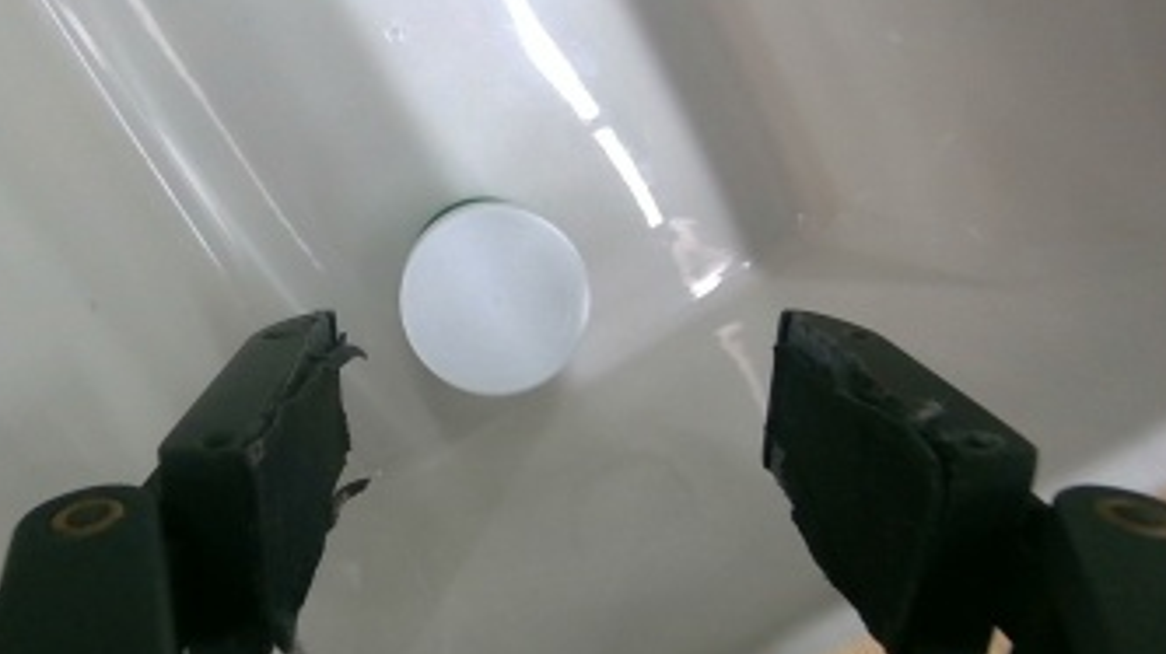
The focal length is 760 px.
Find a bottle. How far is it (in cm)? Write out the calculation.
Position in the image: (491, 299)
Opposite edges: (407, 257), (580, 343)
Size in pixels = sqrt((580 - 407)^2 + (343 - 257)^2) = 193 px
Real size: about 4.1 cm
Distance from the camera = focal length * real size / size in pixels = 760 * 4.1 / 193 = 16.1 cm
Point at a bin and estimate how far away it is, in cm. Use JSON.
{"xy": [19, 169], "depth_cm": 15.5}
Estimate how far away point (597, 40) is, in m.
0.198
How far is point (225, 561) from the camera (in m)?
0.070
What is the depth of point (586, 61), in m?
0.199
